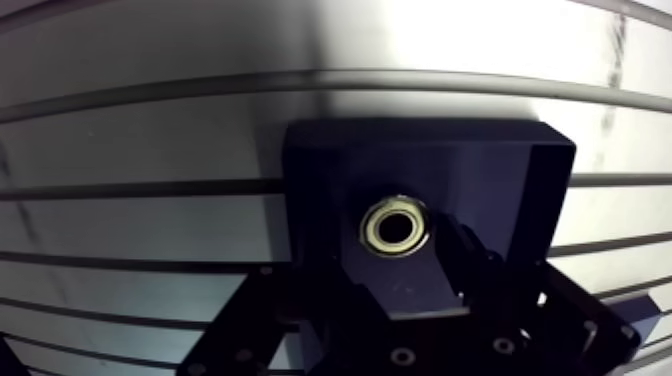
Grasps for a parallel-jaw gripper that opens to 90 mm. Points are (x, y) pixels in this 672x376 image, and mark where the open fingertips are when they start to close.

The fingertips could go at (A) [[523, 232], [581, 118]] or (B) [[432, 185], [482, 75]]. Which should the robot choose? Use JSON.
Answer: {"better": "B", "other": "slips"}

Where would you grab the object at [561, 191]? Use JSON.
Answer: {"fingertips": [[439, 171], [476, 89]]}

